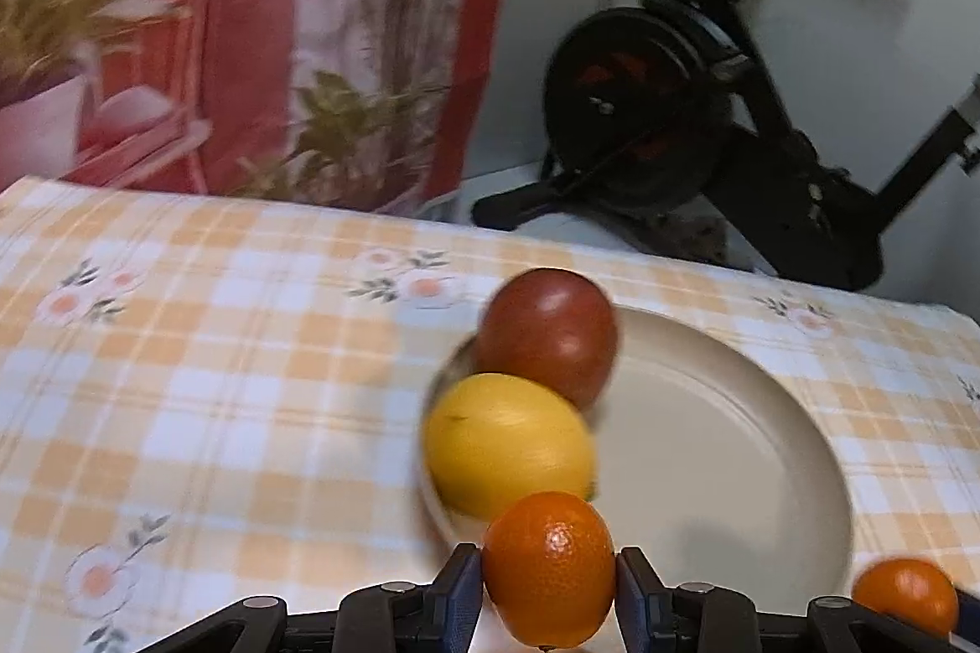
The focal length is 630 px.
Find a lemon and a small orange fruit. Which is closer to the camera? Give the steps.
Lemon: pixel (504, 439), depth ≈ 21.2 cm
Small orange fruit: pixel (550, 549), depth ≈ 13.6 cm
Depths: 13.6 < 21.2
Answer: small orange fruit
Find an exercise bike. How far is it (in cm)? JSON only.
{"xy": [643, 84], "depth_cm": 115.1}
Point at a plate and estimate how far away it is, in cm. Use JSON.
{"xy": [718, 474], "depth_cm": 28.8}
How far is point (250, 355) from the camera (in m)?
0.28
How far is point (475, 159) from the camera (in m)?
1.44
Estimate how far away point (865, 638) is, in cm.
8.0
